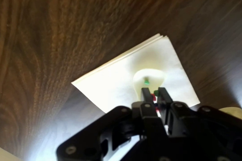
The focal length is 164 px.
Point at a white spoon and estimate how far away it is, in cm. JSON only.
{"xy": [150, 73], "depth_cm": 19.3}
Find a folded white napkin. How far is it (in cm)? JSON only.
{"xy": [110, 89], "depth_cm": 21.3}
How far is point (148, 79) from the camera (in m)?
0.199
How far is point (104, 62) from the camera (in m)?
0.185
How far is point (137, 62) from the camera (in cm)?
18.3
